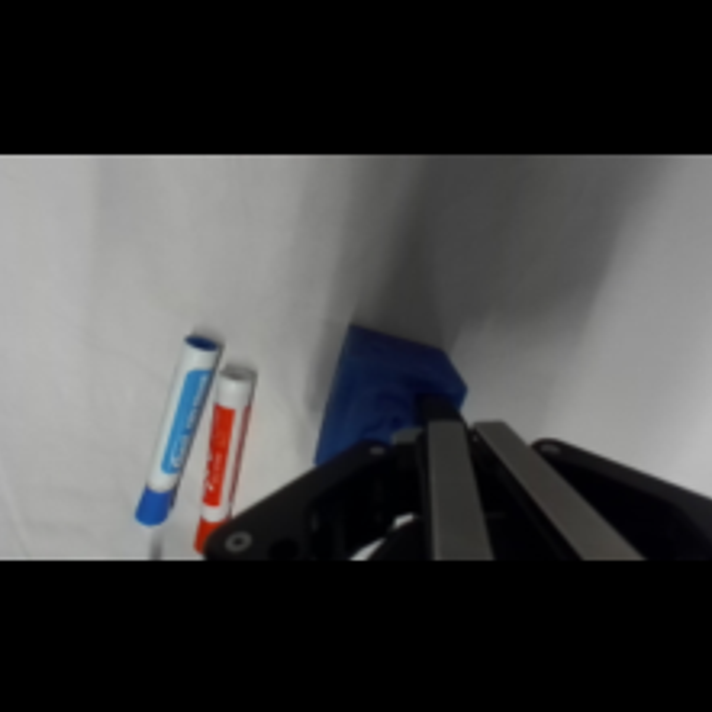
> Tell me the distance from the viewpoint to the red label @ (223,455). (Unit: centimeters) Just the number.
20.9
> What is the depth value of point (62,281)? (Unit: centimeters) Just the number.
20.0
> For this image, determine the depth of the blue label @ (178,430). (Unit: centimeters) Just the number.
20.6
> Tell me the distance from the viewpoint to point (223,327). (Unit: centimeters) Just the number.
20.2
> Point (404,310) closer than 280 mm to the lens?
yes
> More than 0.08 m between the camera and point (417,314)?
yes
